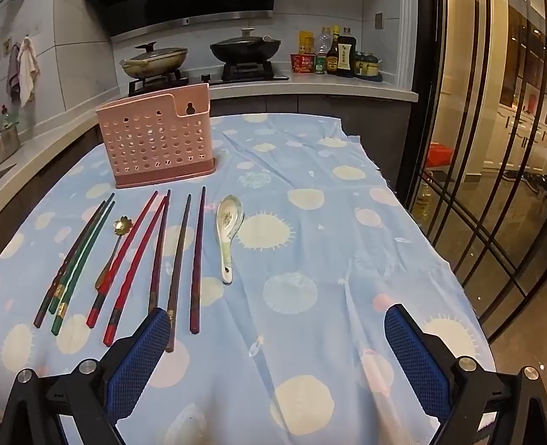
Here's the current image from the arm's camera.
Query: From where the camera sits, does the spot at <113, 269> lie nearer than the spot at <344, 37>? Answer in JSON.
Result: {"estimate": true}
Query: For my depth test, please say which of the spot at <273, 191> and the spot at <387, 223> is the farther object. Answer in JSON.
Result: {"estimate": "spot at <273, 191>"}
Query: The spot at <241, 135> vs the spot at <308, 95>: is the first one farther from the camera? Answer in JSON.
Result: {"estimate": false}
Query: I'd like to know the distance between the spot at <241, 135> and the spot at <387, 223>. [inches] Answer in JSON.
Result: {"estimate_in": 15.1}
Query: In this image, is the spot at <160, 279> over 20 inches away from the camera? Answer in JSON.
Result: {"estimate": false}
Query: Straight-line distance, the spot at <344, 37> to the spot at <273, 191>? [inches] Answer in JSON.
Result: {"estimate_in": 43.8}
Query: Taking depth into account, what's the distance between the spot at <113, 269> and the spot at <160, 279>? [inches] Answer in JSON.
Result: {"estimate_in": 2.5}
